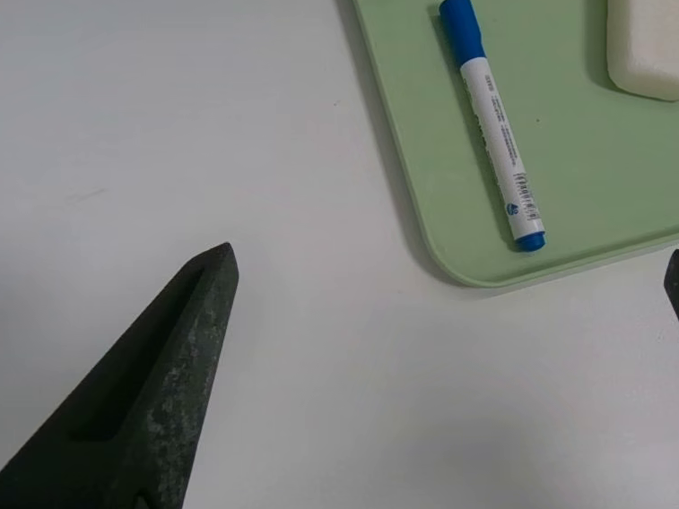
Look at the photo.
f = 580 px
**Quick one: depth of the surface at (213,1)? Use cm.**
31.5 centimetres

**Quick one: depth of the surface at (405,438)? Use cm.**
27.5 centimetres

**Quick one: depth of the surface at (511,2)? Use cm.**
33.7 centimetres

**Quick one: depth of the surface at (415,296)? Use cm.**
29.1 centimetres

